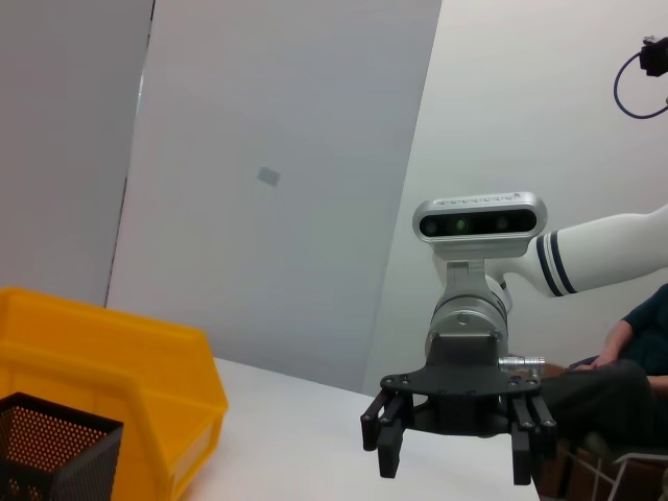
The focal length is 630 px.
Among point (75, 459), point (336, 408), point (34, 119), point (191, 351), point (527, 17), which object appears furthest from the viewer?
point (527, 17)

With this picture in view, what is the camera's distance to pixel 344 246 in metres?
0.96

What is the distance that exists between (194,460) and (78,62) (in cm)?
50.0

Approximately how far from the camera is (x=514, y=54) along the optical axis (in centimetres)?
181.7

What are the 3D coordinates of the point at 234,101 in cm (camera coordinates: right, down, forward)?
(-13.4, -22.1, 92.3)

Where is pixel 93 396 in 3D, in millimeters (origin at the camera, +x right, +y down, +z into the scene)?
(-156, 95, 429)

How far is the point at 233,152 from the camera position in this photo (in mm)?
932

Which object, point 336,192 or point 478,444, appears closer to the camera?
point 478,444

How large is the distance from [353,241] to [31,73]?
1.578 ft

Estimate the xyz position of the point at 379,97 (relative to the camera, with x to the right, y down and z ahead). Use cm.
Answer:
(7.7, -22.9, 93.3)

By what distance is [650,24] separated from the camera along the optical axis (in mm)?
1807

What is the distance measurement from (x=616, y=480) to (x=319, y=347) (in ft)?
4.94

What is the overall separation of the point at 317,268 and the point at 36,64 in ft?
1.52

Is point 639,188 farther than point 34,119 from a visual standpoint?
Yes

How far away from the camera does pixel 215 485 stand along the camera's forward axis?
543 millimetres

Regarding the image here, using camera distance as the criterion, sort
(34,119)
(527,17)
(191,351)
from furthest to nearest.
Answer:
(527,17) > (34,119) > (191,351)

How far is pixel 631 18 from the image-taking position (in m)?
1.81

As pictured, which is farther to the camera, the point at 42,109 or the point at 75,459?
the point at 42,109

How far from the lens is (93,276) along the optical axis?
89.0 centimetres

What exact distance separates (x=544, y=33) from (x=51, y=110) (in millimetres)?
1500

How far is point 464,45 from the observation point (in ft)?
5.98

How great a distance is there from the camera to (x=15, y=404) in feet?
1.25

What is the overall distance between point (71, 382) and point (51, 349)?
0.486 feet
